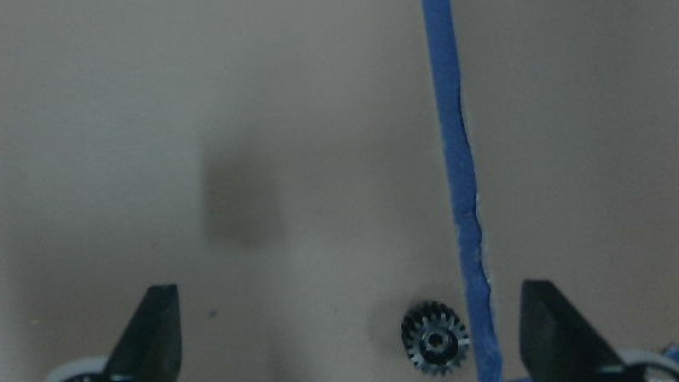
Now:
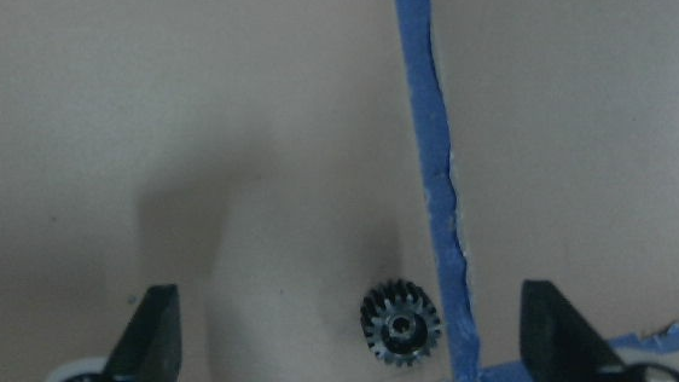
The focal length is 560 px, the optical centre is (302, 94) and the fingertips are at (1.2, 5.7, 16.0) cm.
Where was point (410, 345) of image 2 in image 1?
[444, 357]
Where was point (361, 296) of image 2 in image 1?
[402, 316]
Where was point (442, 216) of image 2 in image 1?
[470, 249]
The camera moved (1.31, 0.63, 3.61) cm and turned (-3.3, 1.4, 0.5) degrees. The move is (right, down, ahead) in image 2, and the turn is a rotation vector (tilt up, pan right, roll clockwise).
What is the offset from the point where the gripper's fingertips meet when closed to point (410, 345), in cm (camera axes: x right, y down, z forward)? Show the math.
Same point in image 1: (444, 357)
Lens distortion: small
Without the rotation = (444, 357) rotated by (3.3, -1.4, -0.5) degrees = (428, 316)
Shift in y = 316 − 345 = -29 px
Pixels from centre = 316 − 94 = 222 px
Depth = (focal length × move down − pixels from centre × move ahead) / shift = (560 × 0.63 − 222 × 3.61) / (-29) = (352.8 − 801.42) / (-29) = -448.62 / (-29) = 15.5 cm
Right of the camera = (x − centre x) × depth / focal length = (410 − 302) × 15.5 / 560 = 3.0 cm
Down from the camera = (y − centre y) × depth / focal length = (345 − 94) × 15.5 / 560 = 6.9 cm
Offset = (right, down, depth) − fingertips = (3.0, 6.9, 15.5) − (1.2, 5.7, 16.0) = (1.8, 1.2, -0.5) cm
Between the fingers? maybe
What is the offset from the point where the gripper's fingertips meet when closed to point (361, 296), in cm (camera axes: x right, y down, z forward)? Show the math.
Same point in image 1: (402, 316)
Lens distortion: small
Without the rotation = (402, 316) rotated by (3.3, -1.4, -0.5) degrees = (388, 278)
Shift in x = 388 − 361 = 27 px
Pixels from centre = 388 − 302 = 86 px
Depth = (focal length × move right − pixels from centre × move ahead) / shift = (560 × 1.31 − 86 × 3.61) / 27 = (733.6 − 310.46) / 27 = 423.14 / 27 = 15.7 cm
Right of the camera = (x − centre x) × depth / focal length = (361 − 302) × 15.7 / 560 = 1.7 cm
Down from the camera = (y − centre y) × depth / focal length = (296 − 94) × 15.7 / 560 = 5.7 cm
Offset = (right, down, depth) − fingertips = (1.7, 5.7, 15.7) − (1.2, 5.7, 16.0) = (0.5, 0.0, -0.3) cm
Between the fingers? yes
